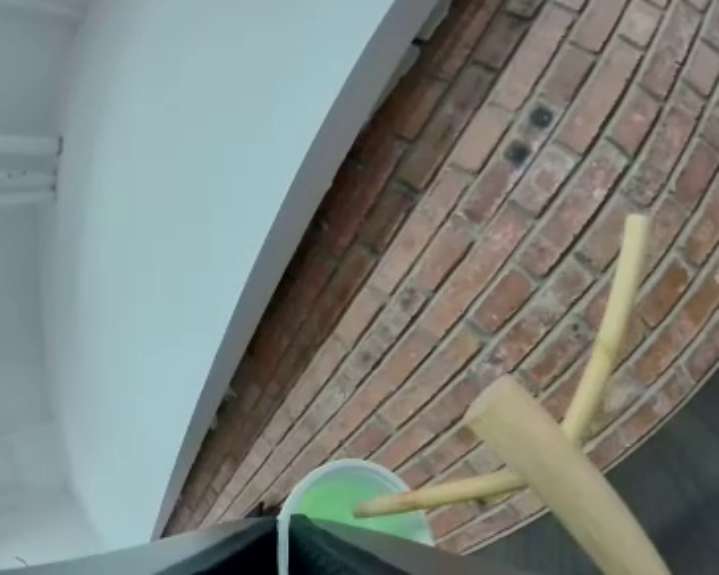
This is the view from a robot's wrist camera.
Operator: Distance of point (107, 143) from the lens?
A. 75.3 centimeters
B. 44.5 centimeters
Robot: A
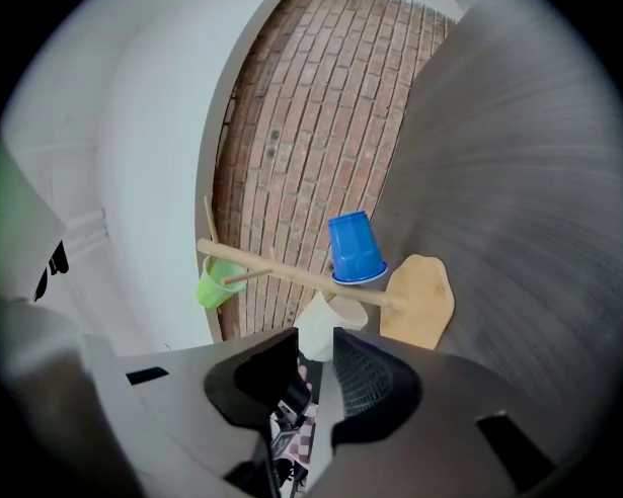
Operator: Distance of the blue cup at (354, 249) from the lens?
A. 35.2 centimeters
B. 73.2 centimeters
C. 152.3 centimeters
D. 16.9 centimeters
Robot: D
